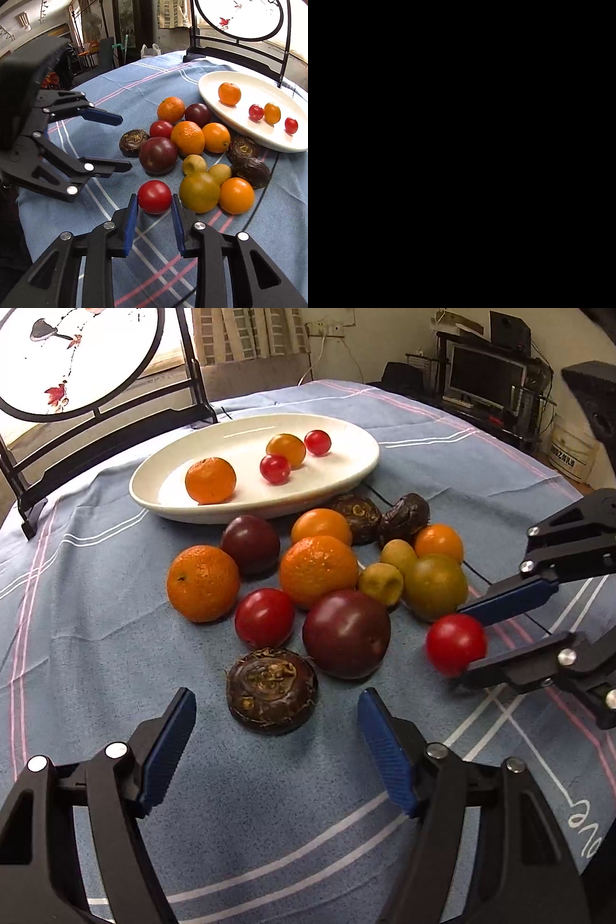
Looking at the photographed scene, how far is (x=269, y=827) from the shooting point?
98 mm

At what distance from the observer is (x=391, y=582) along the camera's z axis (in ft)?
0.498

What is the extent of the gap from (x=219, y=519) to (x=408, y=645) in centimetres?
15.3

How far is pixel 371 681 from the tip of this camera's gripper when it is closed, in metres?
0.047

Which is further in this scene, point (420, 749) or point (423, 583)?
point (423, 583)

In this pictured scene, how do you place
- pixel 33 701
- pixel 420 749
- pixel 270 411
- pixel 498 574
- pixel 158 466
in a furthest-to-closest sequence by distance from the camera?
pixel 270 411 → pixel 158 466 → pixel 498 574 → pixel 33 701 → pixel 420 749

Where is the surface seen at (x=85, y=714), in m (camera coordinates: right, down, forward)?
(-0.124, 0.056, 0.123)

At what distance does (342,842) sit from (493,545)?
0.236 m

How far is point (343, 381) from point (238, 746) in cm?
87.2

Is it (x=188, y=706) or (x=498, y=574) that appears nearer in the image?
(x=188, y=706)

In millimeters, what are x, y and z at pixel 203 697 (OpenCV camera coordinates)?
(-52, 41, 136)

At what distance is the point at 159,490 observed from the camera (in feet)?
0.827

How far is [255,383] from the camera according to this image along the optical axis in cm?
90.9

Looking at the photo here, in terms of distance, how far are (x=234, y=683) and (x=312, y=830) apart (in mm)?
74

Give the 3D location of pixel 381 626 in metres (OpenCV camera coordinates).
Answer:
(0.034, 0.004, 0.131)

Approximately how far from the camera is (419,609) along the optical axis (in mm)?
149

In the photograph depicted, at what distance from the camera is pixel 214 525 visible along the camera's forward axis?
22.5 cm

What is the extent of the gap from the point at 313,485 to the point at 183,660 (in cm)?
19.1

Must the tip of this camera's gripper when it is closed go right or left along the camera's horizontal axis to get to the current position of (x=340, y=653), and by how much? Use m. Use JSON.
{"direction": "right", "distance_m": 0.028}

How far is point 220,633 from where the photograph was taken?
0.160 meters

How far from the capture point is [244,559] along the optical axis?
0.171 metres

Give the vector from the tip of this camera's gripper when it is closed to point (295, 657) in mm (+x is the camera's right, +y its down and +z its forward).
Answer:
(9, -18, 2)

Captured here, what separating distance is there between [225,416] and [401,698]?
0.595 m

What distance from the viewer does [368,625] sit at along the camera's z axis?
12.7cm

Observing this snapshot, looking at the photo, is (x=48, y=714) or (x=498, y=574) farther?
(x=498, y=574)

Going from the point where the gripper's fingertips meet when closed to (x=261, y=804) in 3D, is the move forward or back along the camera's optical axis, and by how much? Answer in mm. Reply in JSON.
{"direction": "back", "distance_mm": 25}

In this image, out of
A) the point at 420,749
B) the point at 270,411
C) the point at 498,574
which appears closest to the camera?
the point at 420,749
